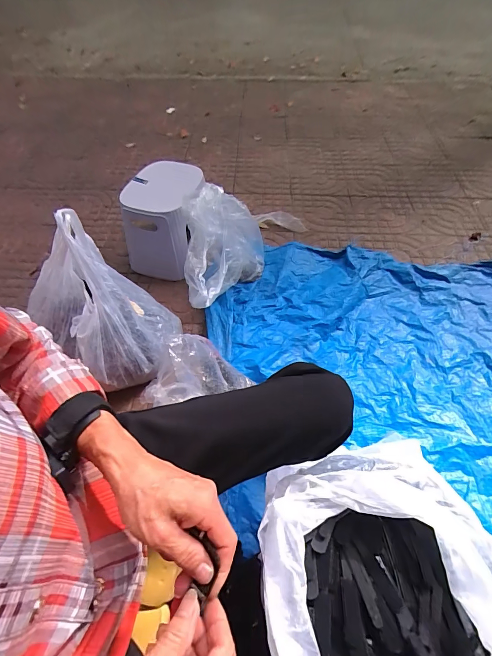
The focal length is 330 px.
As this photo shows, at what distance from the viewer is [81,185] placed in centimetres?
148.0

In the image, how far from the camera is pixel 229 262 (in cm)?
96.6

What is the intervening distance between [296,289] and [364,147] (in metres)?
1.02

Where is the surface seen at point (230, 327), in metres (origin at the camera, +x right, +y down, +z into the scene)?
(-0.047, -0.001, 1.001)

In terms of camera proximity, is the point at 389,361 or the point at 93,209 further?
the point at 93,209

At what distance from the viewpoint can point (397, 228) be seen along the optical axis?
1337 millimetres

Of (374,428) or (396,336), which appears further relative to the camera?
(396,336)

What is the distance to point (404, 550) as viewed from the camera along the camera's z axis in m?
0.42

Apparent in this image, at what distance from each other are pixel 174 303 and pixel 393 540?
87.3 centimetres

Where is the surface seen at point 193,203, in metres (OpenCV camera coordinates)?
(-0.137, -0.324, 0.874)

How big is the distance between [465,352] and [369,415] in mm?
380

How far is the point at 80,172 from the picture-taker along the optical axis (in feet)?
5.03

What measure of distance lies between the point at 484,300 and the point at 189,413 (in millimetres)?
1120

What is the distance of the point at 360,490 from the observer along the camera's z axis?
419mm

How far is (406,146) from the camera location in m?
1.66

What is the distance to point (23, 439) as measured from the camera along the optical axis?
210 millimetres

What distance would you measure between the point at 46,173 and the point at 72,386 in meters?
1.64

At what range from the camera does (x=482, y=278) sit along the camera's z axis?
117.1 cm

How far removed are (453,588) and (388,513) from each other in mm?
88

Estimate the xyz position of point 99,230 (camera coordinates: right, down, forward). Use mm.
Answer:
(-545, -362, 1245)

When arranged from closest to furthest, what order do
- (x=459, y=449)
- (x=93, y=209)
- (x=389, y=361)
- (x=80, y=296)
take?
(x=80, y=296) < (x=459, y=449) < (x=389, y=361) < (x=93, y=209)

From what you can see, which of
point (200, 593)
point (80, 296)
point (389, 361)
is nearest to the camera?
point (200, 593)
